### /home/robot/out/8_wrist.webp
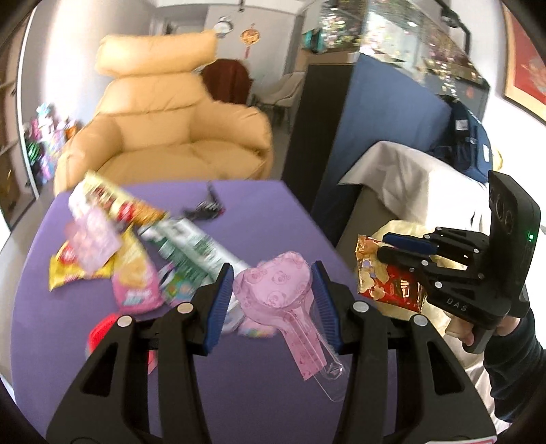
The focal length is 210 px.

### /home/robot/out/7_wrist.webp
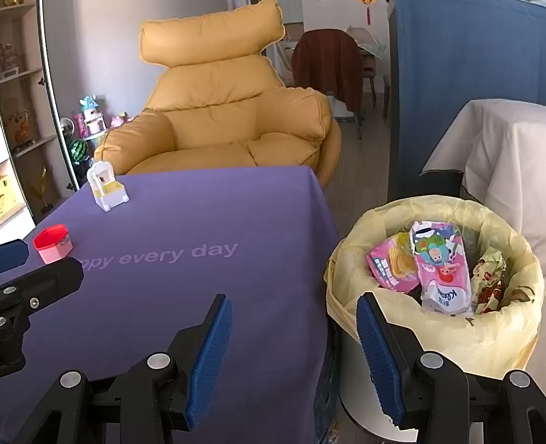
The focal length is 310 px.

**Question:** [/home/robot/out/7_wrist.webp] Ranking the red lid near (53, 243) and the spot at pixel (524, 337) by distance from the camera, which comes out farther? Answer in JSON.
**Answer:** {"answer": "red lid near (53, 243)"}

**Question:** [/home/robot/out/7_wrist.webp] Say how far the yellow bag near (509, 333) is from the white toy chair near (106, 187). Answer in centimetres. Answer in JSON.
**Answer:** {"answer_cm": 66.2}

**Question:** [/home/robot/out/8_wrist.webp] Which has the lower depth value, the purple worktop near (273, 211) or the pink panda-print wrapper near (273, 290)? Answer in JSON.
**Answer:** {"answer": "pink panda-print wrapper"}

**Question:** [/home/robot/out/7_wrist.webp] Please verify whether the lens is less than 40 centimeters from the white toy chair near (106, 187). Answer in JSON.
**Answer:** {"answer": false}

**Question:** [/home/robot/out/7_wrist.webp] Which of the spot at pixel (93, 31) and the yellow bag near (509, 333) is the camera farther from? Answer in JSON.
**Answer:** {"answer": "spot at pixel (93, 31)"}

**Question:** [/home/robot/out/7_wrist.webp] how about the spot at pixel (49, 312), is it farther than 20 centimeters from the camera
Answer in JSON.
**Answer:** {"answer": true}

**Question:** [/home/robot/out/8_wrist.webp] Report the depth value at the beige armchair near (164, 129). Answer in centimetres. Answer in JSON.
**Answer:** {"answer_cm": 76.9}

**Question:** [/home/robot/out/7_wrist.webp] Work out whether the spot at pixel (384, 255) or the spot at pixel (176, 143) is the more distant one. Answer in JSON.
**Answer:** {"answer": "spot at pixel (176, 143)"}

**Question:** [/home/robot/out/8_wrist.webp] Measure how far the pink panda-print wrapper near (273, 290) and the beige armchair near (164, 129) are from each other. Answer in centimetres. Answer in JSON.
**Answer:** {"answer_cm": 90.9}

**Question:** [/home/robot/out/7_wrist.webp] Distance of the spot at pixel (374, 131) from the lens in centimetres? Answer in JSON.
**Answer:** {"answer_cm": 265.9}

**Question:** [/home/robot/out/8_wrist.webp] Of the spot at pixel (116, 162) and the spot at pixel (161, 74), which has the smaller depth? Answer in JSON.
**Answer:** {"answer": "spot at pixel (116, 162)"}

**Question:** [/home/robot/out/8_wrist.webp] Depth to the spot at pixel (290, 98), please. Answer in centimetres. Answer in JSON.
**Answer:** {"answer_cm": 244.9}

